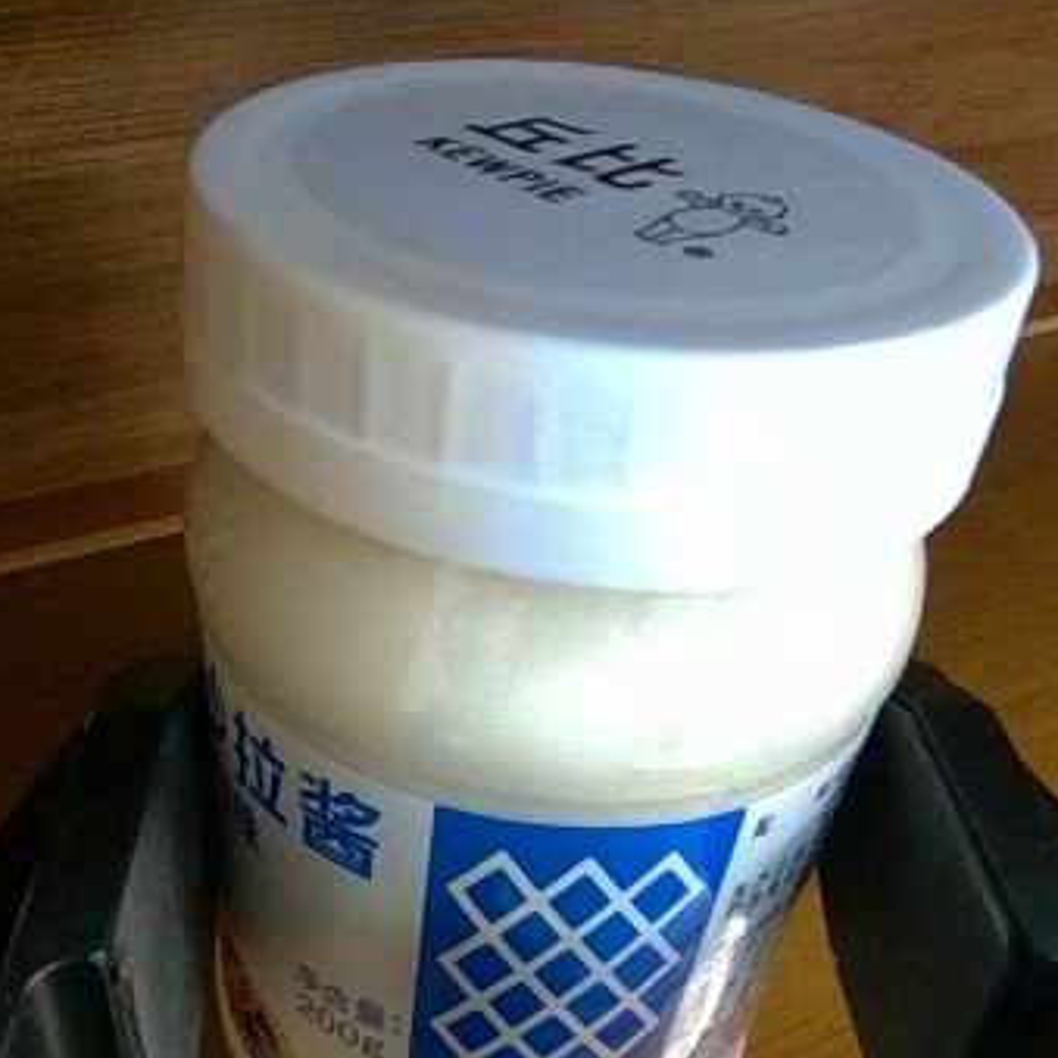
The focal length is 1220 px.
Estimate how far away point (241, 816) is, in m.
0.09
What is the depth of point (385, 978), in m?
0.08
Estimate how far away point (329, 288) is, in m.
0.06
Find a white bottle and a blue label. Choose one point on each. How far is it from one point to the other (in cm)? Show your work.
White bottle: pixel (597, 376), depth: about 5.7 cm
Blue label: pixel (563, 931), depth: about 7.9 cm
Offset in the image plane: about 3.2 cm
Depth offset = 7.9 - 5.7 = 2.2 cm
Total distance = sqrt(offset in the image plane^2 + depth offset^2) = sqrt(3.2^2 + 2.2^2) = 3.9 cm
